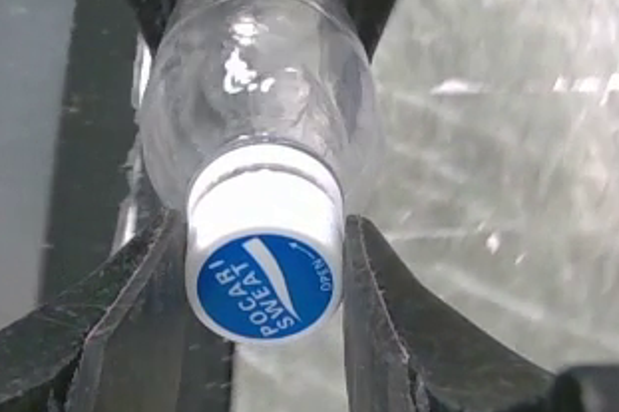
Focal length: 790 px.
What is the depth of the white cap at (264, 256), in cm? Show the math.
Physical span ≈ 3.7 cm
Edges: (261, 341), (268, 144)
Apparent span = √((268 - 261)² + (341 - 144)²) = 197 px
Distance = focal length · physical span / apparent span = 790 · 3.7 / 197 = 14.8 cm
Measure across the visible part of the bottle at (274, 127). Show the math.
Physical span ≈ 5.8 cm
Edges: (143, 96), (375, 152)
Apparent span = √((375 - 143)² + (152 - 96)²) = 239 px
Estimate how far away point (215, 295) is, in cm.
14.2
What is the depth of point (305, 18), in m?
0.19
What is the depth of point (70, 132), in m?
0.47
